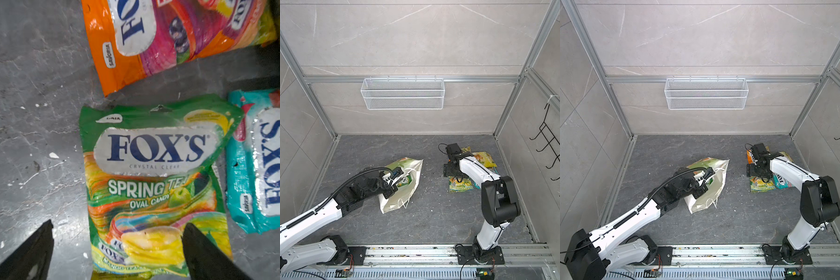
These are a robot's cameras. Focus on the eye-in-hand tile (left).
How far forward along the tool axis does the green-yellow pouch at pixel (154, 181) sit relative to the gripper's fingertips? Answer in a sentence. Measured along the approach axis, the fingertips are short of the green-yellow pouch at pixel (154, 181) by 2.9 cm.
Before grasping the green-yellow pouch at pixel (154, 181), what lateral and vertical alignment move is needed? Answer in a sentence. For the TCP to aim directly at the green-yellow pouch at pixel (154, 181), the required in-plane correction is 2.8 cm right and 0.9 cm up.
